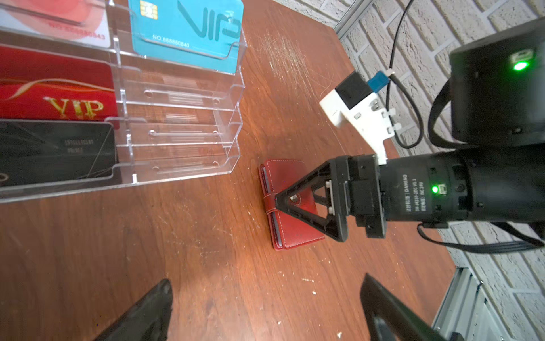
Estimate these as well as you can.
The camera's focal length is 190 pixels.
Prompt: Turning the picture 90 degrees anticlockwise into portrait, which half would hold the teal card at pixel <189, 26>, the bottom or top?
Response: bottom

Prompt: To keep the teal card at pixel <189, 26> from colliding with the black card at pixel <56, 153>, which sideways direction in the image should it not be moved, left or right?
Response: left

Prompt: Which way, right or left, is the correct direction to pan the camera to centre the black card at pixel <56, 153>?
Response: left

